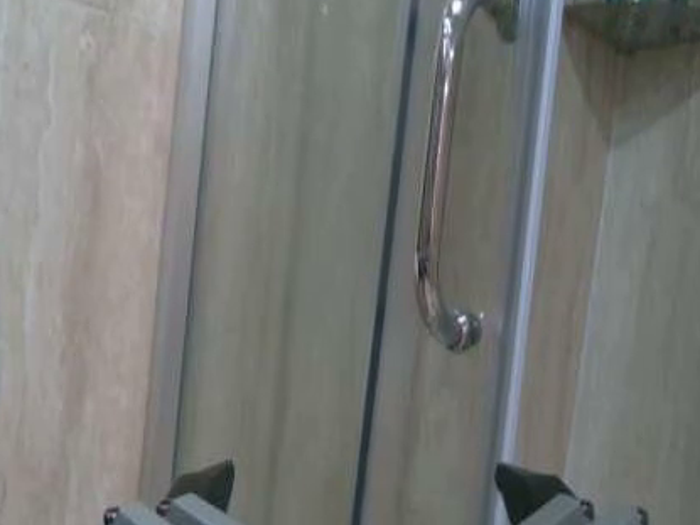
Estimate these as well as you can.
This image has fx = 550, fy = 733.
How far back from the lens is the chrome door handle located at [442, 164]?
286 mm
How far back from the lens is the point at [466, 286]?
295 mm
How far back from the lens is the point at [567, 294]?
1062 mm
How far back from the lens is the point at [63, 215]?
564 mm
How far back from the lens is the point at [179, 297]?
612 mm
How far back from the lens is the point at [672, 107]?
1001 mm
